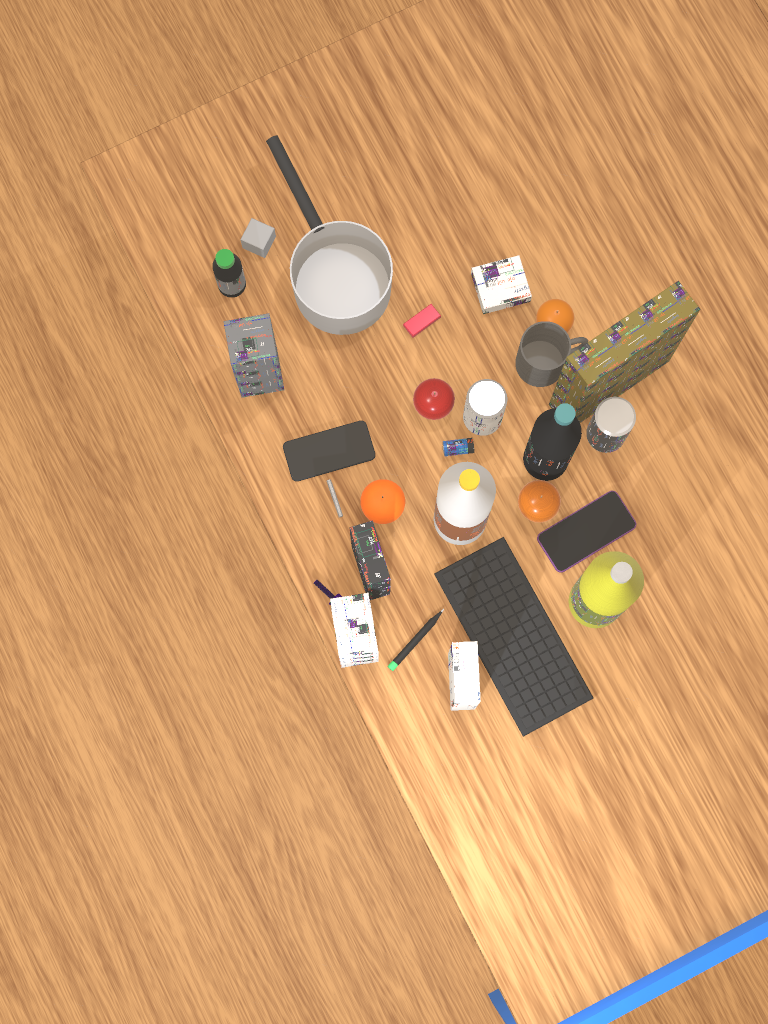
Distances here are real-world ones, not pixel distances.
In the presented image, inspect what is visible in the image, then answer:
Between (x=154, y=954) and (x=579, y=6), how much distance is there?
2.033 metres

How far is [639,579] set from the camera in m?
2.445

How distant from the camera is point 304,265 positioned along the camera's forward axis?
279.9 centimetres

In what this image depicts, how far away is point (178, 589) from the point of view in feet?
11.528

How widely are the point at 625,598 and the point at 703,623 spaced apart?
11.87 inches

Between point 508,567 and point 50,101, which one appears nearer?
point 508,567

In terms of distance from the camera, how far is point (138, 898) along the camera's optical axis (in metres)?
3.389

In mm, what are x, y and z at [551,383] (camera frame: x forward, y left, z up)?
(2755, -281, 216)

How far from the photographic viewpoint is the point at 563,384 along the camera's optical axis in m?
2.592

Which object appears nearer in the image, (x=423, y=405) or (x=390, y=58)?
(x=423, y=405)

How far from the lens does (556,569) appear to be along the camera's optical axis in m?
2.695

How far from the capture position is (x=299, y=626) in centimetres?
349.8

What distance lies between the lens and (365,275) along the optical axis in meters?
2.796

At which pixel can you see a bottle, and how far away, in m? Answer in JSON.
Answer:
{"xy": [464, 502], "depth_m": 2.453}

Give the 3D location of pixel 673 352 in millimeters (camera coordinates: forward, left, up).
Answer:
(2709, -478, 263)

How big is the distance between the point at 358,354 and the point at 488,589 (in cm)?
45.7

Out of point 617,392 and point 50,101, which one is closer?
point 617,392

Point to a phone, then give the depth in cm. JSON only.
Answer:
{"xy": [329, 450], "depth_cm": 273.2}

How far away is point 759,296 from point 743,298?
28 millimetres
